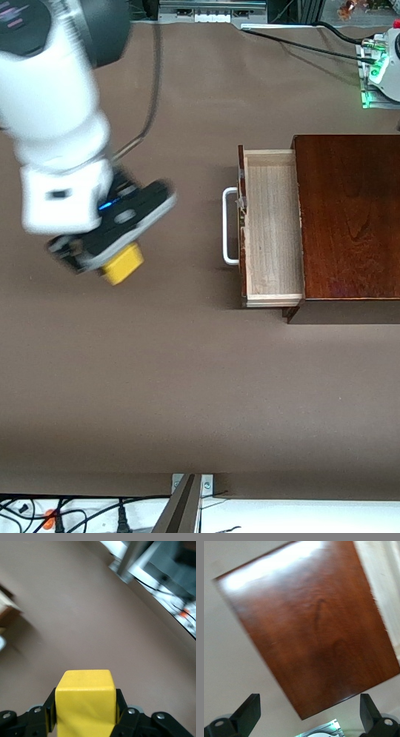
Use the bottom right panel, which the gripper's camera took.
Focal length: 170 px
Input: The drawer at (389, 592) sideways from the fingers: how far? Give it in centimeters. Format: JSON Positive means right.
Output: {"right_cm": 18.0}
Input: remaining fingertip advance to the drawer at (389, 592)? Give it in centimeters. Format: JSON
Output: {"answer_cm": 27.1}
